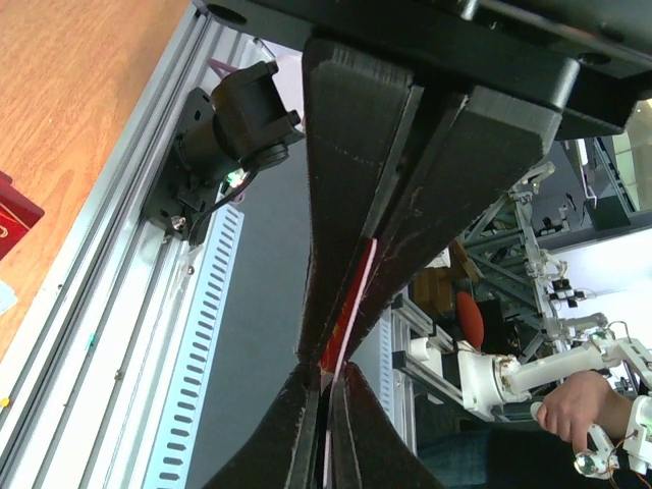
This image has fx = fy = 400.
| greater camera distance (the thin red credit card at (x=357, y=295), the surface at (x=126, y=277)) | surface at (x=126, y=277) |
| the surface at (x=155, y=159) distance from viewpoint (mm) | 412 |
| depth order the surface at (x=442, y=130) vs the surface at (x=261, y=97) - farther | surface at (x=261, y=97) |
| nearer to lens (the surface at (x=639, y=239) / the surface at (x=304, y=385)) | surface at (x=304, y=385) |
| real distance the surface at (x=155, y=159) to the thin red credit card at (x=357, y=295) (mm) | 382 |
| depth at the surface at (x=277, y=420) (mm) | 66 |
| true distance the surface at (x=277, y=420) to the surface at (x=126, y=277) (mm) | 326 |
| straight-line distance the surface at (x=639, y=239) to the surface at (x=442, y=130) (mm) | 3502 |
